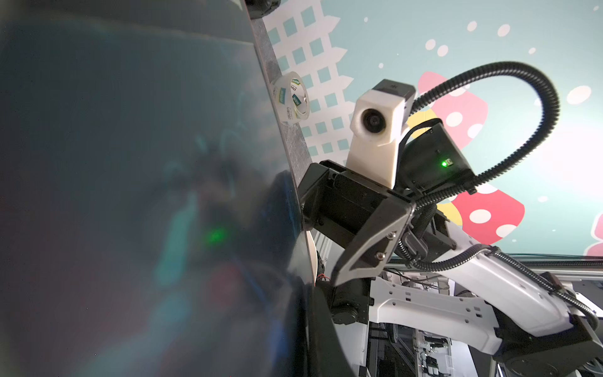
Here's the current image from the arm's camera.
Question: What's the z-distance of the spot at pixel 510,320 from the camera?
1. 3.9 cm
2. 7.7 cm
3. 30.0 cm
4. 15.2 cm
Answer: 3. 30.0 cm

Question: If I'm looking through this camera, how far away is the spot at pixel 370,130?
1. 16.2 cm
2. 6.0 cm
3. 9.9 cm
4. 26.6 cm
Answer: 1. 16.2 cm

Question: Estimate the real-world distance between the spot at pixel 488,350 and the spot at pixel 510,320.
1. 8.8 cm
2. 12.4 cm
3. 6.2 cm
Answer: 3. 6.2 cm

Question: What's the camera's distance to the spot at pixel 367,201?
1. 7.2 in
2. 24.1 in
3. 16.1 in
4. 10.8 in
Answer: 1. 7.2 in

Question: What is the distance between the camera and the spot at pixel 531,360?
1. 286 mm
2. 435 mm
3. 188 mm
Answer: 1. 286 mm

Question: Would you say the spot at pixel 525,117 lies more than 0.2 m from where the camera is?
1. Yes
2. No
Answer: 1. Yes

